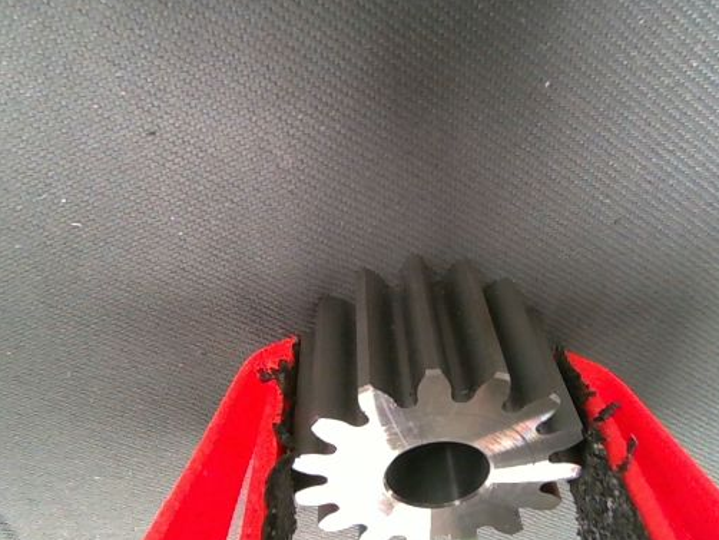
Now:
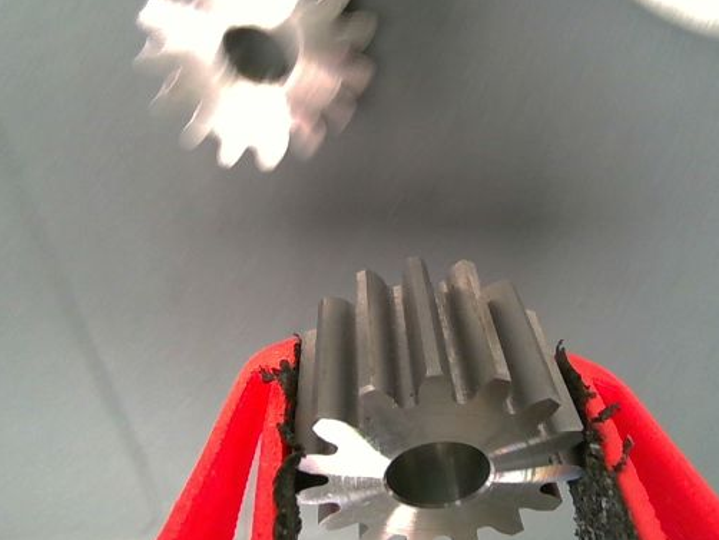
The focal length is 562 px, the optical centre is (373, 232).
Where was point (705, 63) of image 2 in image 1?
out of view
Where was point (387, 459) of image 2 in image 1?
moved
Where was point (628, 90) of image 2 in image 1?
out of view
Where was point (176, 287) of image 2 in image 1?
[76, 273]
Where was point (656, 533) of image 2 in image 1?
on the gripper
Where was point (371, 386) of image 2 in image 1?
moved
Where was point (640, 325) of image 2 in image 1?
out of view
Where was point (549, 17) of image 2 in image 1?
out of view
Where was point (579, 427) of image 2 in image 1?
on the gripper
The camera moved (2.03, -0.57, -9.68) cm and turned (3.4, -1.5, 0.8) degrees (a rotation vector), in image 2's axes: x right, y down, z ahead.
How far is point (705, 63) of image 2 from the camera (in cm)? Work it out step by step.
Same point in image 1: out of view, so can't triangulate
Depth by eye: about 15.6 cm
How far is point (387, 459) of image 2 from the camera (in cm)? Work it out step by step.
Same point in image 1: it moved, so can't triangulate
Depth by eye: about 7.9 cm
